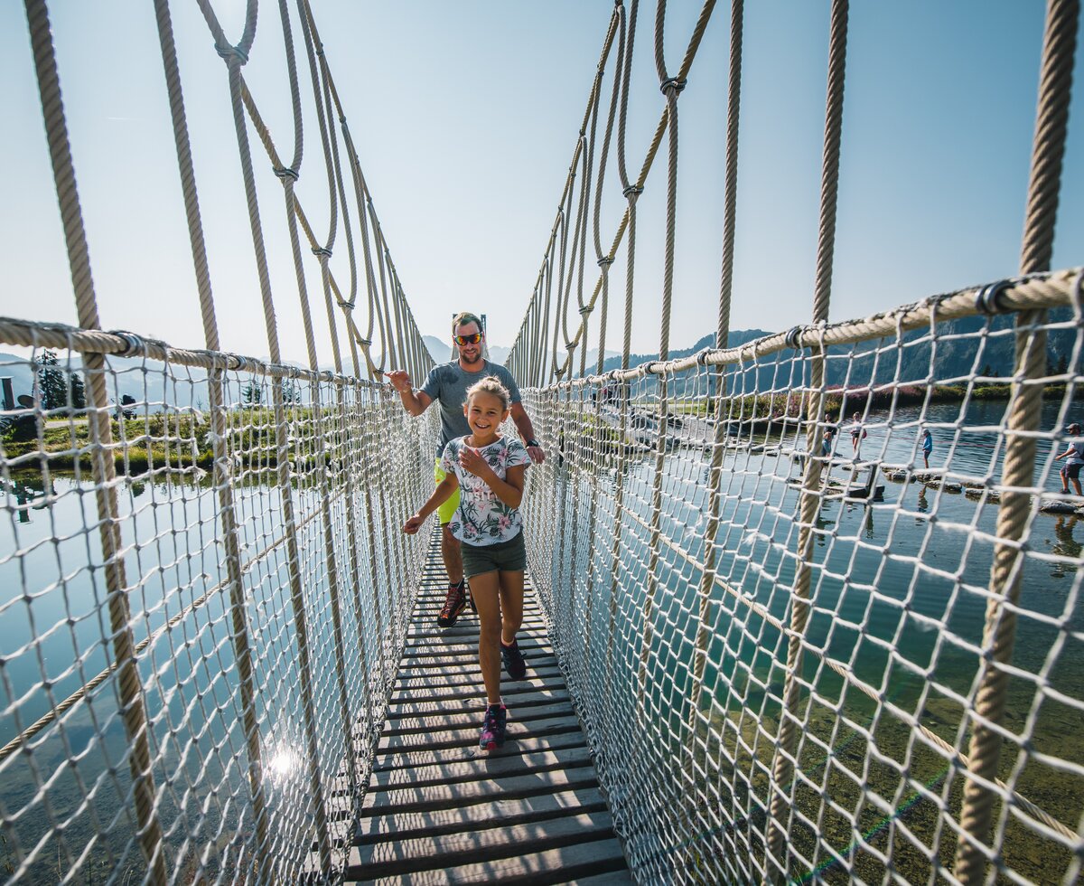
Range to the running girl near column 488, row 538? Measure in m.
2.55
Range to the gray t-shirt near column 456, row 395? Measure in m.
3.36
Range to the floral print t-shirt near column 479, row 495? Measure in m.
2.60
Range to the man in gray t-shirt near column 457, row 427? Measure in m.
3.38
